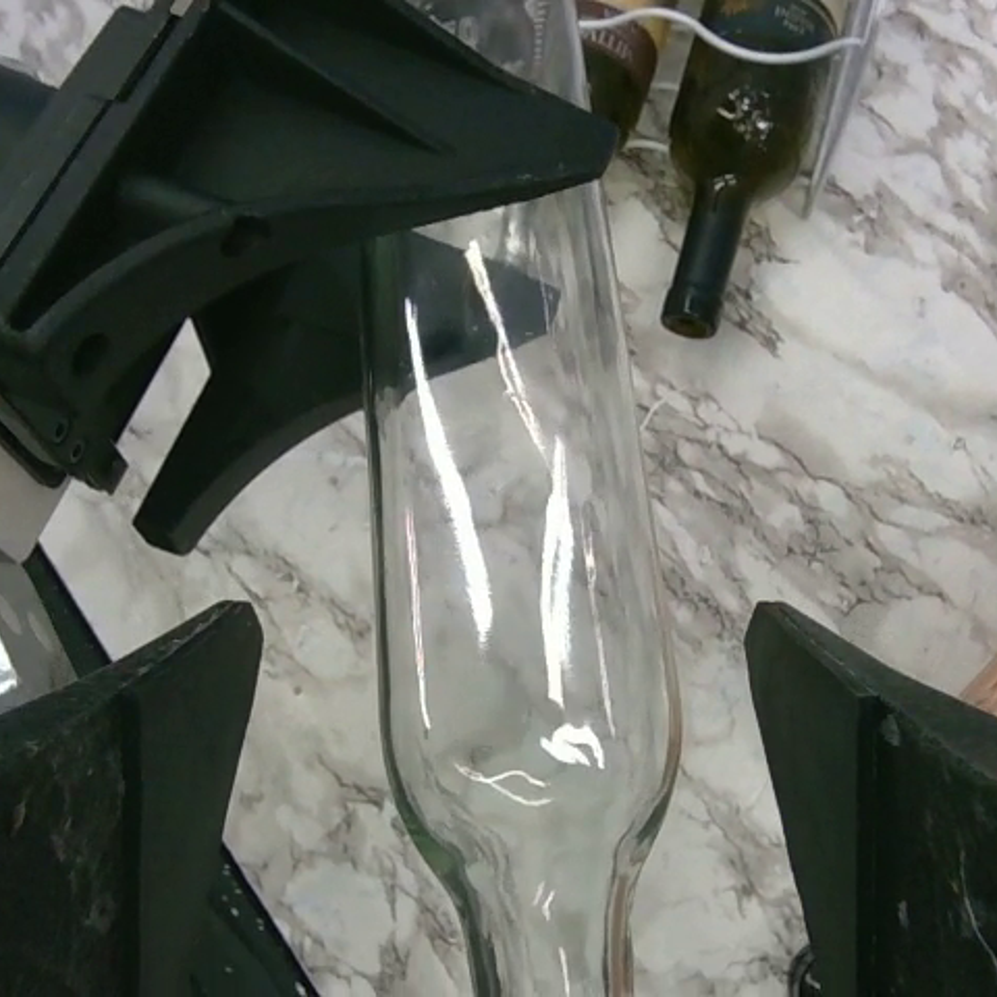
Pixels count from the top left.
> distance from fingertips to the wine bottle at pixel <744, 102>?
380 mm.
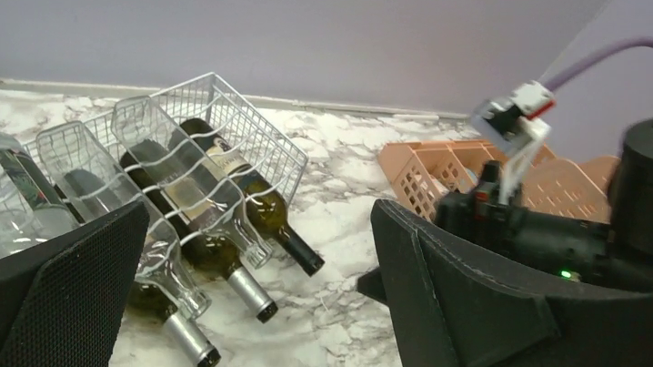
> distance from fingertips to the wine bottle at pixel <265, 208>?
396 mm.
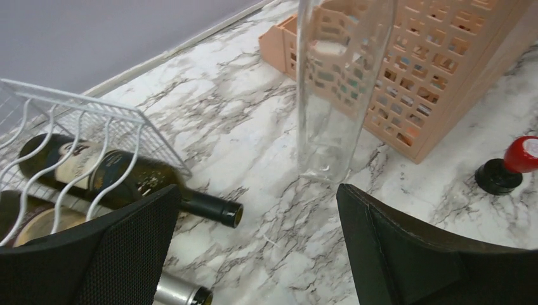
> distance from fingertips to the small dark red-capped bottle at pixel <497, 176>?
315 mm.
